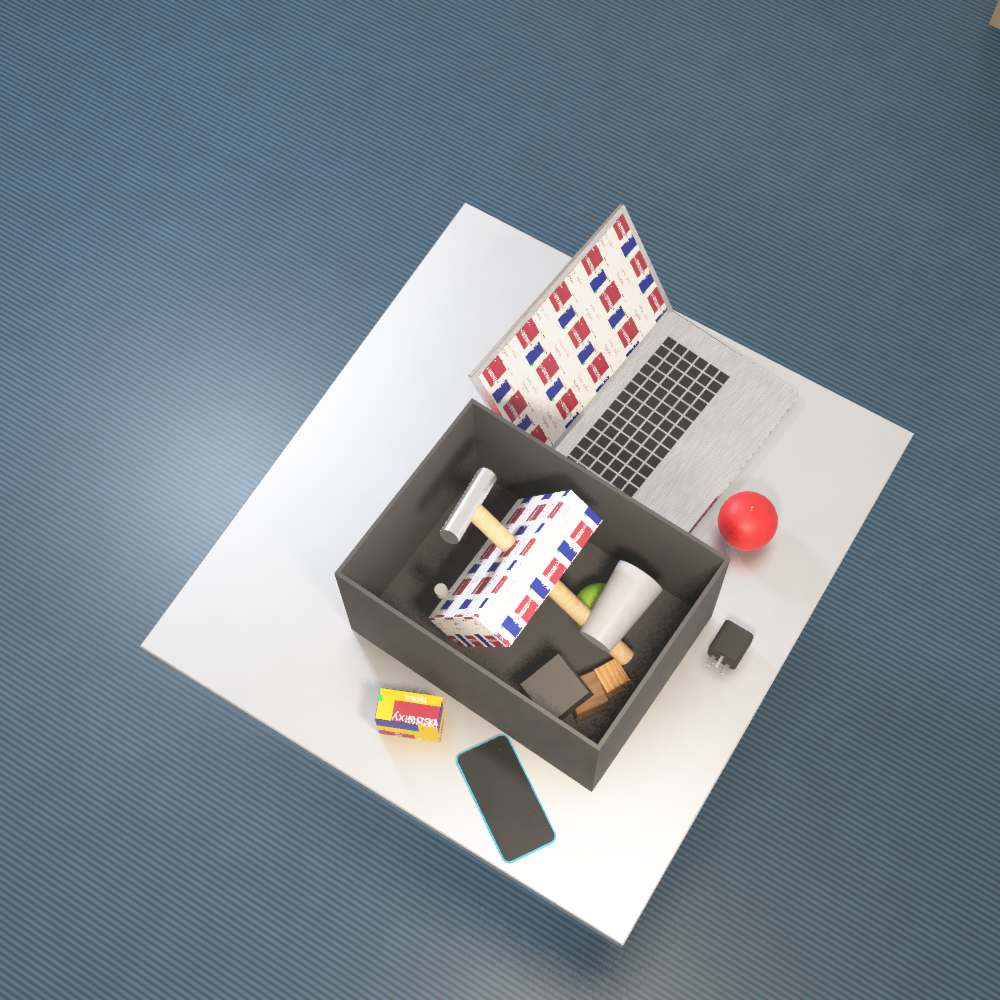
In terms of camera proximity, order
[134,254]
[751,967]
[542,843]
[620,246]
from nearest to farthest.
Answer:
[542,843] < [620,246] < [751,967] < [134,254]

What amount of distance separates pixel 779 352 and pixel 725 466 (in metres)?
1.000

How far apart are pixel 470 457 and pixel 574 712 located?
38.5 centimetres

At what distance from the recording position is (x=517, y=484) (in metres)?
2.249

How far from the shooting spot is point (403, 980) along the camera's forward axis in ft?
9.046

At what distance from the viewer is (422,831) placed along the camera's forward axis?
285.8 cm

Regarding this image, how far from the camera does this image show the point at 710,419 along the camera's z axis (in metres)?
2.322

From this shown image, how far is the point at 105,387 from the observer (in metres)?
3.221

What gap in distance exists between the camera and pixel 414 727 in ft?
6.880

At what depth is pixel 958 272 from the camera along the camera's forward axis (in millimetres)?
3298

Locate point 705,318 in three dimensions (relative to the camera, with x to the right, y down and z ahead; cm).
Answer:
(42.0, -37.1, 326.4)

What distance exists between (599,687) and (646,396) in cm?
46.0

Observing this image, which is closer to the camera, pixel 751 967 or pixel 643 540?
pixel 643 540

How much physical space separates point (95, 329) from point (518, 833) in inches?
65.17

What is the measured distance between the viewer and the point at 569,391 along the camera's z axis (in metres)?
2.290

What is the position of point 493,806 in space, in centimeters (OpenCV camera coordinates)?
(-0.9, 40.4, 210.7)
